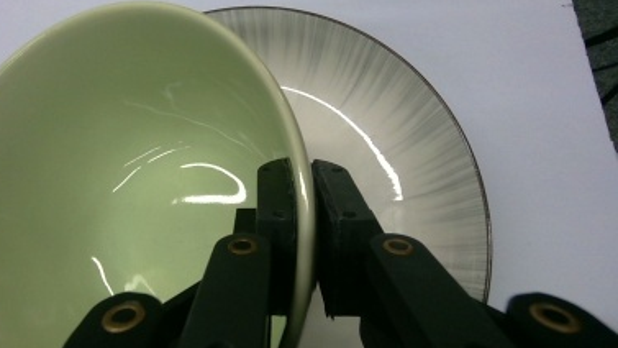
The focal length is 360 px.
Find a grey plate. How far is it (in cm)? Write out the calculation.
Pixel: (415, 150)
Opposite edges: (251, 6), (489, 234)
Apparent span = √((489 − 251)² + (234 − 6)²) = 330 px
True span ≈ 12.3 cm
Distance from the camera = focal length × true span ÷ apparent span = 360 × 12.3 ÷ 330 = 13.4 cm
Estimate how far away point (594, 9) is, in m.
0.796
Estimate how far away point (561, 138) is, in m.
0.140
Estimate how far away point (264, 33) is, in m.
0.151
